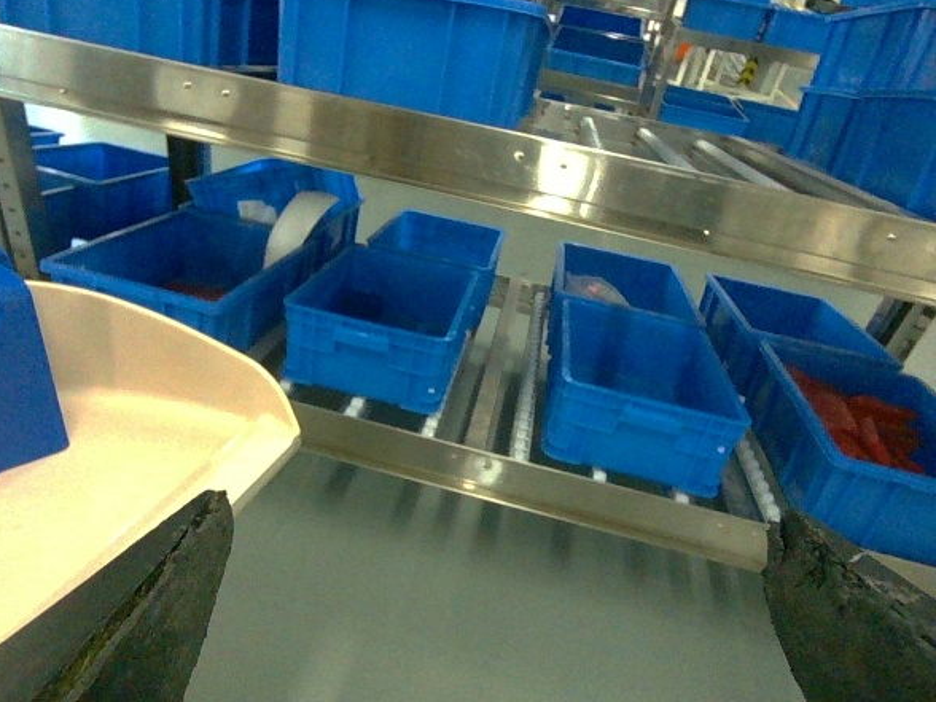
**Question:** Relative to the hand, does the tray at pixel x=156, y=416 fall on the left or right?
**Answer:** Left!

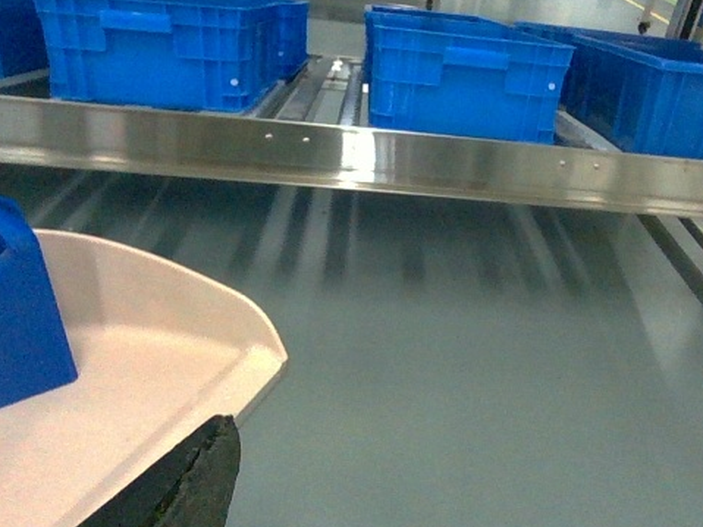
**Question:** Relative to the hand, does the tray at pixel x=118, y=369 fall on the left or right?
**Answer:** Left!

